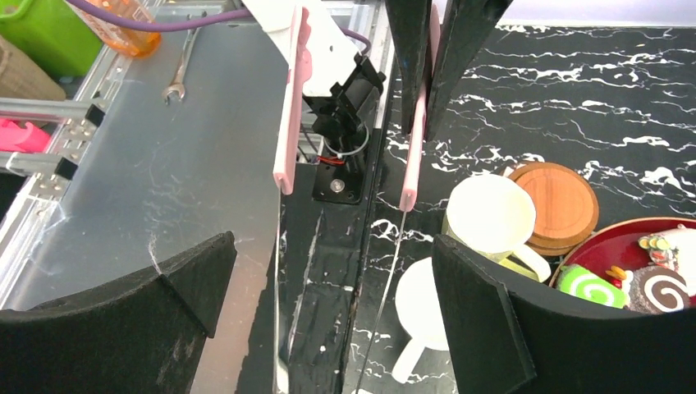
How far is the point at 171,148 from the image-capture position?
1.904ft

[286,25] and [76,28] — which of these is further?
[76,28]

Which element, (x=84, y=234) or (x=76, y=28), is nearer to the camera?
(x=84, y=234)

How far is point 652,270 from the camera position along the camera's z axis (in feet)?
1.216

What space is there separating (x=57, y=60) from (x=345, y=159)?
1988mm

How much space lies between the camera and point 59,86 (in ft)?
5.890

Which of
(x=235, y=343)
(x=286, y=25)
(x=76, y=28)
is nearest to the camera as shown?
(x=286, y=25)

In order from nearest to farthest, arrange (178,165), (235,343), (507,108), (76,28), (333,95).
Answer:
(333,95)
(235,343)
(507,108)
(178,165)
(76,28)

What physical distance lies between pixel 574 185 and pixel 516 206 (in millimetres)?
126

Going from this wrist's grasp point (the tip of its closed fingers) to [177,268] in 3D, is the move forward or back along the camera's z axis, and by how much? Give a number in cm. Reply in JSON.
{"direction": "back", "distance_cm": 4.7}

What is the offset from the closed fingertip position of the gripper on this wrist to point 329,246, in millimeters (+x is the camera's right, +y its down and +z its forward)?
(-18, 44, 325)

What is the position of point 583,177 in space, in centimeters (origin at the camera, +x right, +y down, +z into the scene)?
(30.6, -3.0, 46.0)

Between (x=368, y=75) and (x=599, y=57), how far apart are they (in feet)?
1.254

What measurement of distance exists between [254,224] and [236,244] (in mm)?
36

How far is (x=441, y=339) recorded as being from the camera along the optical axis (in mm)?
330

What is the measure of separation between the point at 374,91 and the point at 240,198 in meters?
0.250

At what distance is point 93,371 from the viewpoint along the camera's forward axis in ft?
0.219

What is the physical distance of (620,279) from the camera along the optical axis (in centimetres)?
38.5

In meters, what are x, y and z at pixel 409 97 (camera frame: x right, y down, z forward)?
(0.028, -0.048, 0.166)

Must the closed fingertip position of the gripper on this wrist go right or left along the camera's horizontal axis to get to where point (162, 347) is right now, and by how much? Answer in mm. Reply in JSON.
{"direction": "left", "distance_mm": 41}

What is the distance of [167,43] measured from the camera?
687mm

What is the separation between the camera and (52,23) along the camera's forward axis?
163.4cm

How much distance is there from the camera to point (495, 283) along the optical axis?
9.0 centimetres

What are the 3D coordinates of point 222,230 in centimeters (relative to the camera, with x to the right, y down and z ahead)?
(-17.9, 4.2, 50.6)

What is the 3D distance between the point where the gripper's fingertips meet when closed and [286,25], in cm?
26.7

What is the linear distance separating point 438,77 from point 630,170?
442mm

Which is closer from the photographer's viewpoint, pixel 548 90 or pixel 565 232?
pixel 565 232
